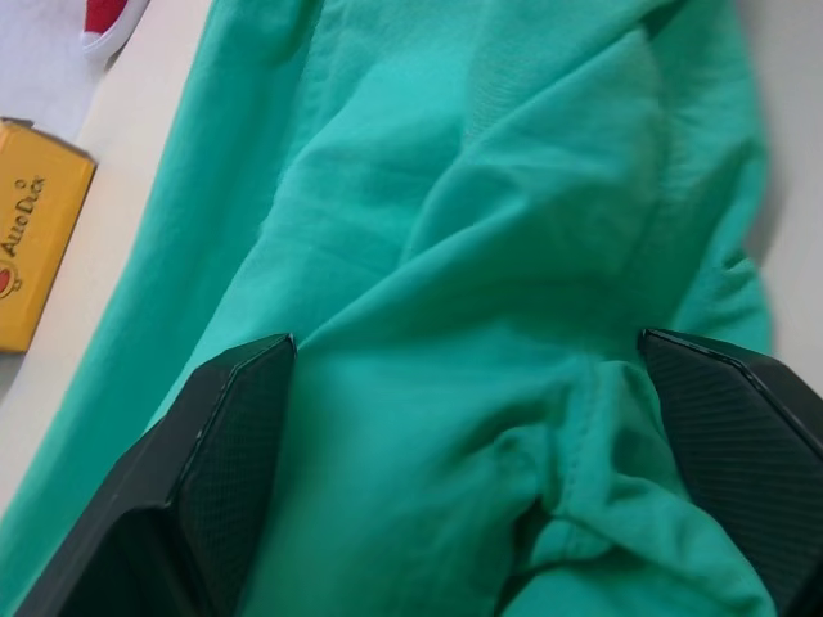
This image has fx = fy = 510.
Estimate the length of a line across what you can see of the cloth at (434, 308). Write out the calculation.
Real size ≈ 15.7 cm
Edge pixels: (108, 308), (764, 308)
Size in pixels = 764 - 108 = 656 px
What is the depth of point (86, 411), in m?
0.133
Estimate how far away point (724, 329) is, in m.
0.094
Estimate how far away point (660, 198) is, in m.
0.094
